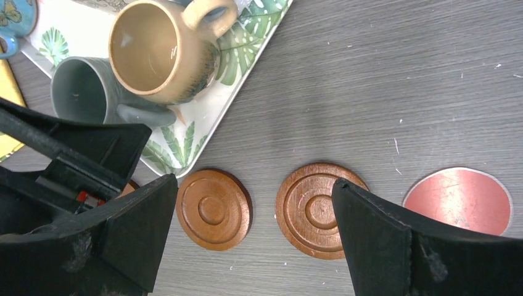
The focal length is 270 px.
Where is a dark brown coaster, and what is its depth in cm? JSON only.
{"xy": [306, 218], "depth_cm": 30.4}
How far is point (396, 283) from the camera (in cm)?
8.1
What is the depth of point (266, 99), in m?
0.31
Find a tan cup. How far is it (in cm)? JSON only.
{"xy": [164, 52], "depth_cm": 29.9}
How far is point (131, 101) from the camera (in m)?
0.29
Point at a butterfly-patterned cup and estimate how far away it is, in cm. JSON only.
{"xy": [13, 21], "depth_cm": 39.6}
